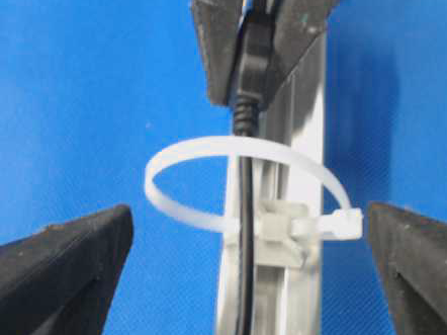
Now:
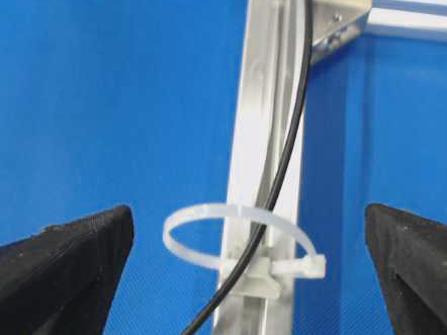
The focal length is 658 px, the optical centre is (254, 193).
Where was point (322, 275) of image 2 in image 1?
[357, 236]
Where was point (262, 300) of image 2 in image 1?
[280, 269]
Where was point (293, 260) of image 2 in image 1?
[320, 217]
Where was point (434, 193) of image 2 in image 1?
out of view
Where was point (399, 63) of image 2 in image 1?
out of view
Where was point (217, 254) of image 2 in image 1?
[220, 213]
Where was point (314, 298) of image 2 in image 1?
[344, 267]
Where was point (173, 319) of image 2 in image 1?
[169, 299]
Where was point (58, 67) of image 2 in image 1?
[22, 1]
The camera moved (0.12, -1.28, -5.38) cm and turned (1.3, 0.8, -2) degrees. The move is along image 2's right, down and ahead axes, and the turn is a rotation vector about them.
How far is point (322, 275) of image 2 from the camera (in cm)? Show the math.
Same point in image 1: (357, 236)
Lens distortion: small
Without the rotation = (357, 236) rotated by (-1.3, -0.8, 2) degrees = (346, 254)
Disparity in x = 346 - 322 = 24 px
Pixels from centre = 346 - 254 = 92 px
Depth = (focal length * move right - pixels from centre * move ahead) / disparity = (658 * 0.12 - 92 * (-5.38)) / 24 = (78.96 - (-494.96)) / 24 = 573.92 / 24 = 23.9 cm
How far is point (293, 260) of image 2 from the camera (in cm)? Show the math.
Same point in image 1: (320, 217)
Lens distortion: small
Without the rotation = (320, 217) rotated by (-1.3, -0.8, 2) degrees = (310, 234)
Disparity in y = 234 - 260 = -26 px
Pixels from centre = 234 - 193 = 41 px
Depth = (focal length * move down - pixels from centre * move ahead) / disparity = (658 * (-1.28) - 41 * (-5.38)) / (-26) = (-842.24 - (-220.58)) / (-26) = -621.66 / (-26) = 23.9 cm
